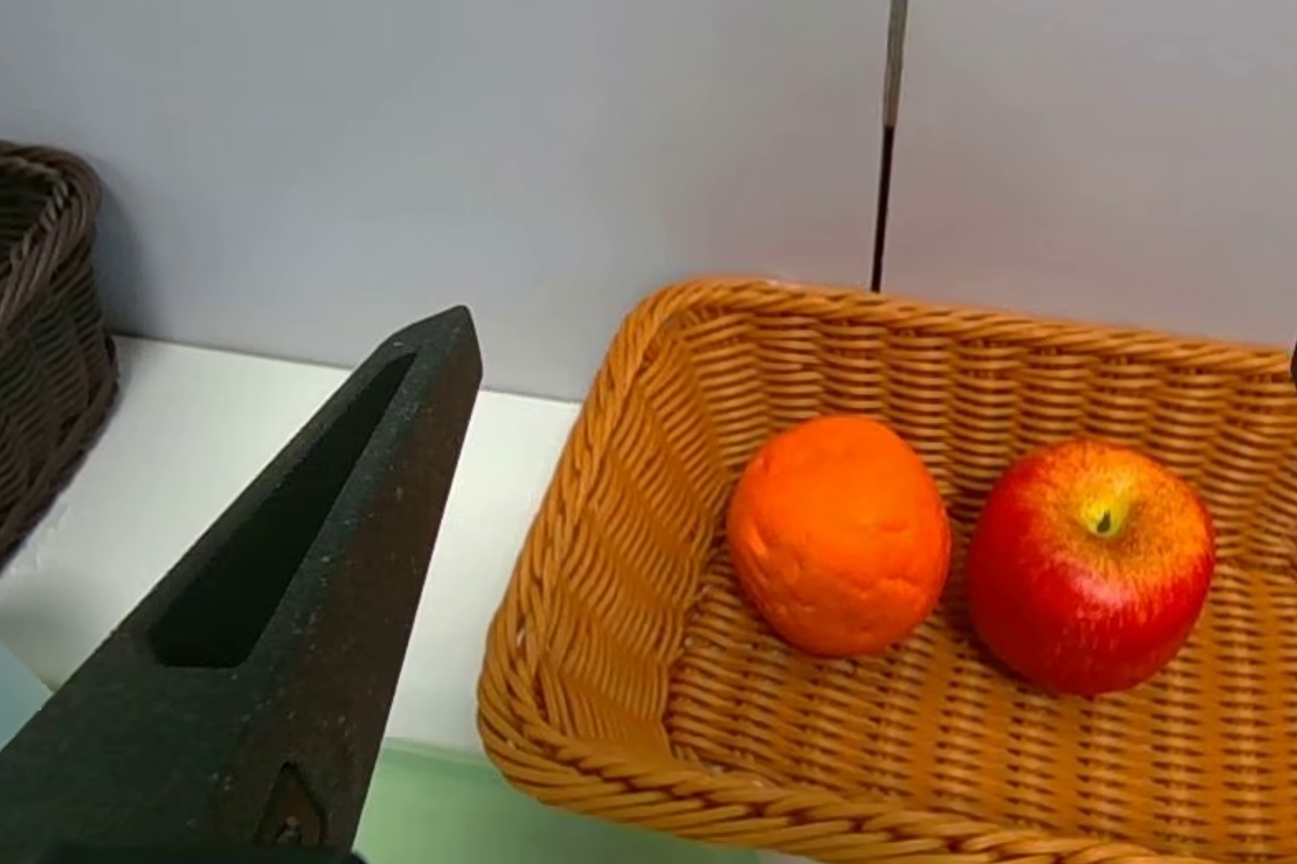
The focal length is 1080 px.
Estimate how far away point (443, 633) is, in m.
0.401
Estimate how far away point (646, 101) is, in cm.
34.7
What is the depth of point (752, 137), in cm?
35.1
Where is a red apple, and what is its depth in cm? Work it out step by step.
Pixel: (1091, 565)
Opposite edges: (1040, 688), (1137, 451)
Apparent size = √((1137 - 1040)² + (688 - 451)²) = 256 px
Physical size ≈ 8.2 cm
Depth = focal length · physical size / apparent size = 1080 · 8.2 / 256 = 34.6 cm
